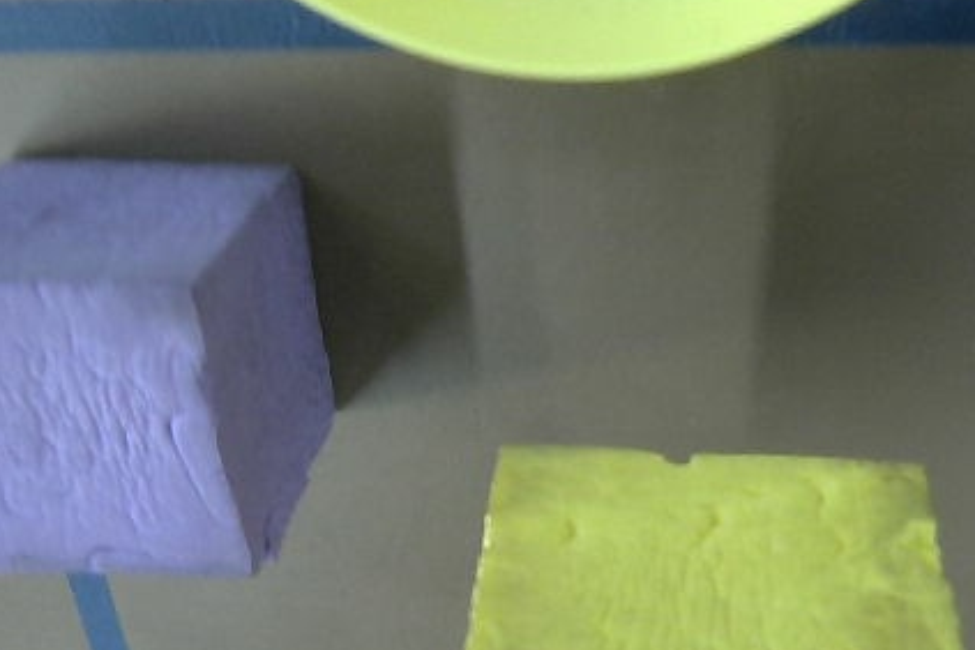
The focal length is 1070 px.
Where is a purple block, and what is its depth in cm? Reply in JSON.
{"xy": [102, 374], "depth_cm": 17.3}
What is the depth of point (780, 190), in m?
0.21
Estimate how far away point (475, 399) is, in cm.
24.1
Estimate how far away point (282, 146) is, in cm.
21.3
